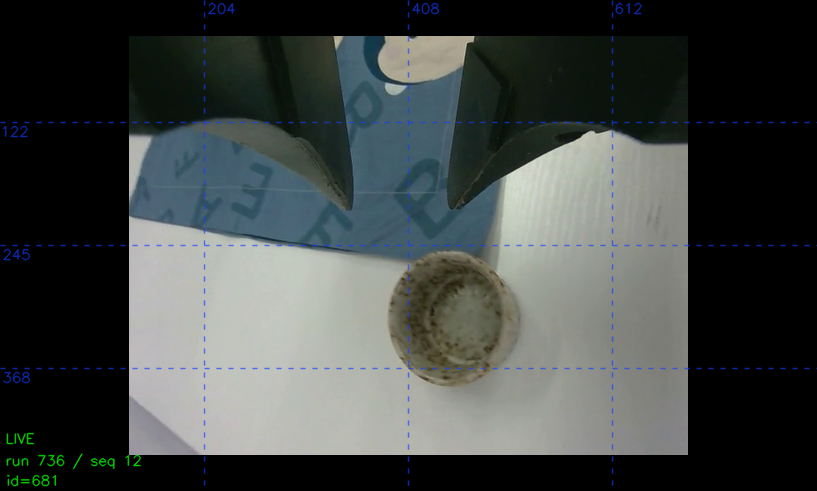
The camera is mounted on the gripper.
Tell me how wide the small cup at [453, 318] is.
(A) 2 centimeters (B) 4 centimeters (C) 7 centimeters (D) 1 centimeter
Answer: (C) 7 centimeters
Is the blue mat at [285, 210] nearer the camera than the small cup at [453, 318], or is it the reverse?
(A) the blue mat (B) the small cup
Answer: (B) the small cup
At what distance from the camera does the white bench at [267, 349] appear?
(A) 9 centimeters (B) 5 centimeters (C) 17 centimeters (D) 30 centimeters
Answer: (D) 30 centimeters
